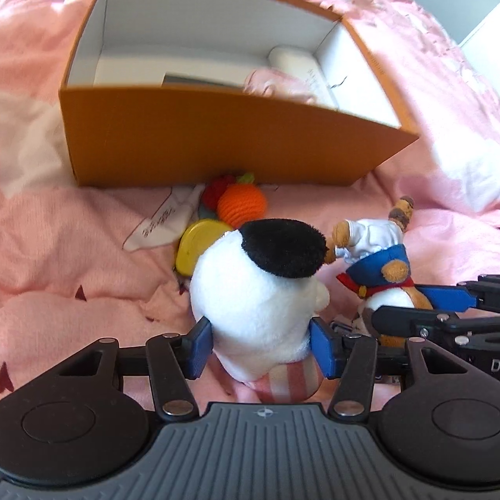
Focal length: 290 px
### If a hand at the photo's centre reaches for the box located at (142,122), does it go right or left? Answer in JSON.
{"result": "left"}

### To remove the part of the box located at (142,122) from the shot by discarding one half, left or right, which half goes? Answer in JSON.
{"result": "left"}

